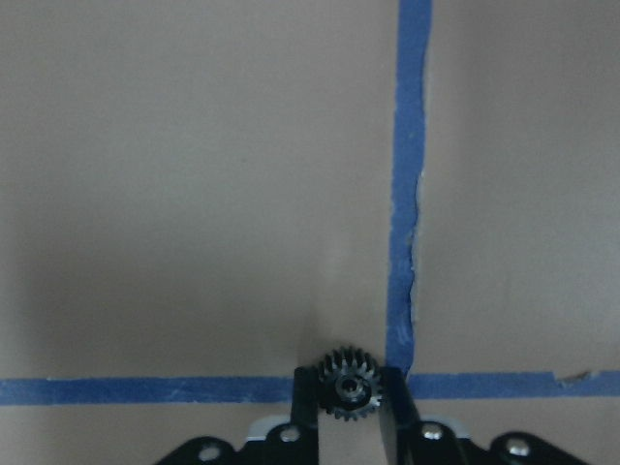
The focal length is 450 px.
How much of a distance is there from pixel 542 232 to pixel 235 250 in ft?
0.331

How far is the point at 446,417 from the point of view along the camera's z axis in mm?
161

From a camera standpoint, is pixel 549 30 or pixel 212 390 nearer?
pixel 549 30

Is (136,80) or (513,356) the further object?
(513,356)

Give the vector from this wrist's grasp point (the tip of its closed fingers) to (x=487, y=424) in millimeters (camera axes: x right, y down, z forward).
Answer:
(51, 11, 2)

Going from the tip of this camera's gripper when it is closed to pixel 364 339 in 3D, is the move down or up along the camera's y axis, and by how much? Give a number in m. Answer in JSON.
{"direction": "up", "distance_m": 0.021}

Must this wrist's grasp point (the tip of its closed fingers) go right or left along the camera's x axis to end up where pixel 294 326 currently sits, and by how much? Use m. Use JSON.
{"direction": "left", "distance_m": 0.019}

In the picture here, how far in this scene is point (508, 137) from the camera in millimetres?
142

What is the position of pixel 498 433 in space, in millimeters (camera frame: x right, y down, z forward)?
(67, 72, 163)

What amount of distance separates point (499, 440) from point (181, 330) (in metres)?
0.101

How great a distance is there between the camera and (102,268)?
14.8 centimetres

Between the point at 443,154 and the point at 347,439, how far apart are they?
8.8 centimetres

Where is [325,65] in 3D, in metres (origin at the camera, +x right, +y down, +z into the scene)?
(0.004, -0.051, 0.136)

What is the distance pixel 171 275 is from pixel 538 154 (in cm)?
12.5

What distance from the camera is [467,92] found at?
0.139 metres

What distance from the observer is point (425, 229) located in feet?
0.482

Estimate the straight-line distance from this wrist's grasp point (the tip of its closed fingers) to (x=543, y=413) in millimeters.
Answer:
71

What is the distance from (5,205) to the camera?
0.143 m

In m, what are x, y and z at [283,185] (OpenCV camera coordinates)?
(-0.009, -0.016, 0.143)

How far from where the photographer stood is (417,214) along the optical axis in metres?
0.146

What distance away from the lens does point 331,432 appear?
112mm

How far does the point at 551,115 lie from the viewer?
14.1 centimetres

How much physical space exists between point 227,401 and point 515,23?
0.154 metres

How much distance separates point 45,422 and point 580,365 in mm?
190

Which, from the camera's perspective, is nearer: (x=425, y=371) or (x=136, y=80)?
(x=136, y=80)
